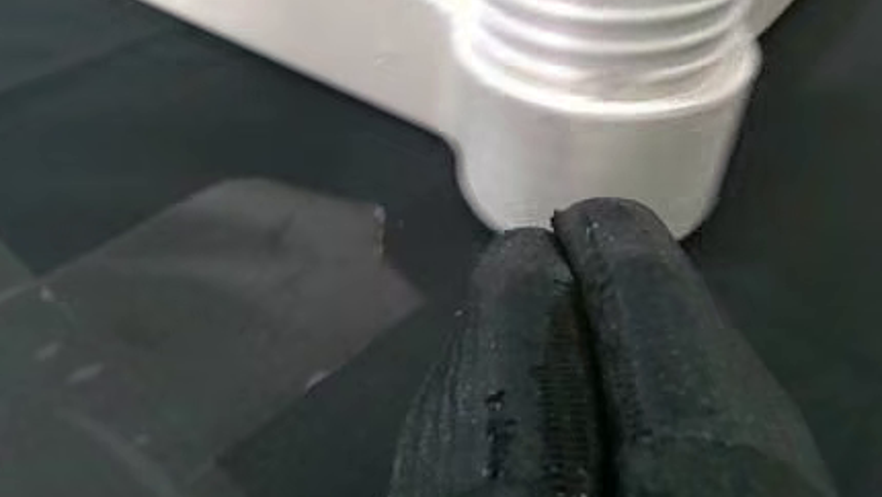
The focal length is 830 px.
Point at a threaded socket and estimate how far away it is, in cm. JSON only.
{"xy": [610, 64], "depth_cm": 12.5}
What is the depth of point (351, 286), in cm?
14.1
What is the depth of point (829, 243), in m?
0.155
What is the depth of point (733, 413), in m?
0.061
